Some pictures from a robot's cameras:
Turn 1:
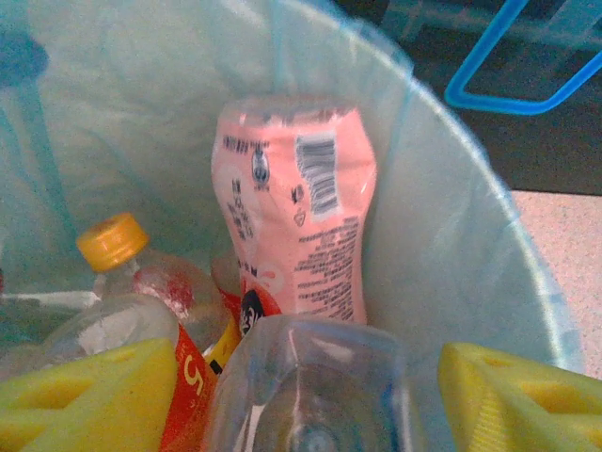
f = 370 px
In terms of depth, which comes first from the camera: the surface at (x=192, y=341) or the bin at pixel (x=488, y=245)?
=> the bin at pixel (x=488, y=245)
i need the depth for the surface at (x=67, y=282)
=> approximately 22.3 centimeters
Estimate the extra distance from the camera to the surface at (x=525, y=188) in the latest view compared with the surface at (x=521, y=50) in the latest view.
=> approximately 21.1 centimeters
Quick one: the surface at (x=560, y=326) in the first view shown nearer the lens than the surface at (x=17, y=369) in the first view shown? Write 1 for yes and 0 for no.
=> 1
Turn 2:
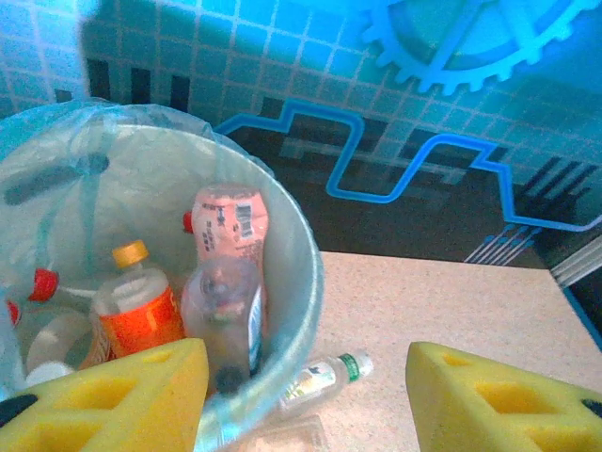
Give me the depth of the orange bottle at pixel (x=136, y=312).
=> approximately 27.6 centimeters
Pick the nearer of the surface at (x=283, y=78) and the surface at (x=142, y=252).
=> the surface at (x=142, y=252)
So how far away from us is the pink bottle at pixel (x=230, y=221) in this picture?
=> approximately 32.1 centimeters
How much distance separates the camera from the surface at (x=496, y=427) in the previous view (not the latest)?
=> approximately 6.7 centimeters
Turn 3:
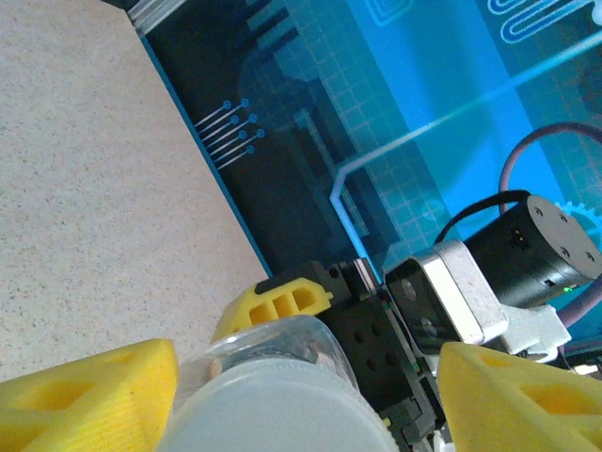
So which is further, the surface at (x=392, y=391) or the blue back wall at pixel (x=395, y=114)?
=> the blue back wall at pixel (x=395, y=114)
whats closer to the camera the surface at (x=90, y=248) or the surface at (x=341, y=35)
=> the surface at (x=90, y=248)
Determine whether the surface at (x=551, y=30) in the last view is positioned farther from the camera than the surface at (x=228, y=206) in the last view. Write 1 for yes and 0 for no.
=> 0
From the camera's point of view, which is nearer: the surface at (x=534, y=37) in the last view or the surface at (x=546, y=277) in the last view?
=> the surface at (x=546, y=277) in the last view
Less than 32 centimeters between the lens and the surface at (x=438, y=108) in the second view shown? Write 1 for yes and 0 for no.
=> 0
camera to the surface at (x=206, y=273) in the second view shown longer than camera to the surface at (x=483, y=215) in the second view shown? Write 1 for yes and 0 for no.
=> 0
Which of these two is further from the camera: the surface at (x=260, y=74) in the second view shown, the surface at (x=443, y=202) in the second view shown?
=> the surface at (x=443, y=202) in the second view shown
